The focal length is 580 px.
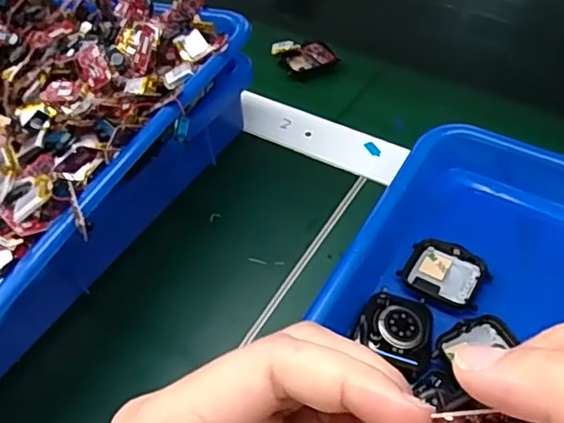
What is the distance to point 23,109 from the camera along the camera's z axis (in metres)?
0.379

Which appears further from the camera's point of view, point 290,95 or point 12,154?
point 290,95

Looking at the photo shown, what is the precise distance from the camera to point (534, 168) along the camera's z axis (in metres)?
0.361

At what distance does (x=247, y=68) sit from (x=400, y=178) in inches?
5.49

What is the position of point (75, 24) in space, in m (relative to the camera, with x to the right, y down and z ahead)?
(-0.145, -0.132, 0.424)

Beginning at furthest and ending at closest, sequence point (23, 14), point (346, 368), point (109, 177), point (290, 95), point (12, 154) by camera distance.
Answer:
point (290, 95)
point (23, 14)
point (12, 154)
point (109, 177)
point (346, 368)

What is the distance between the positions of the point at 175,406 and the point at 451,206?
0.868ft

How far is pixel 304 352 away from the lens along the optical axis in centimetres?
14.3

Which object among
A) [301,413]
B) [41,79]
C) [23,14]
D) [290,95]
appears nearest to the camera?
[301,413]

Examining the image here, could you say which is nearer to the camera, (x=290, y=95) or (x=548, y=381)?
(x=548, y=381)

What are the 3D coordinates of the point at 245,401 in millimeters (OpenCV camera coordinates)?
(-8, 45, 143)

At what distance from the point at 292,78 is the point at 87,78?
0.186m

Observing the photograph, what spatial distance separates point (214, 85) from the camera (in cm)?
38.7

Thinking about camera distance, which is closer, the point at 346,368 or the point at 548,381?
the point at 548,381

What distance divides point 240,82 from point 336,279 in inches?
6.64

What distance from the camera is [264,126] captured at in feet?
1.502

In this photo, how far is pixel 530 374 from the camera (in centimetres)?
10.2

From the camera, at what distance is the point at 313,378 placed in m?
0.140

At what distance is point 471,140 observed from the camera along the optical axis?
365 mm

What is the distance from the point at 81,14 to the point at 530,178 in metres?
0.335

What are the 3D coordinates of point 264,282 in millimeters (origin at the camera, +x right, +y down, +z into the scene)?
(-10, 44, 368)

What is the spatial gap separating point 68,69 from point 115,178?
133 millimetres

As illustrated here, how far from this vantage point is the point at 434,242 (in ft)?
1.115
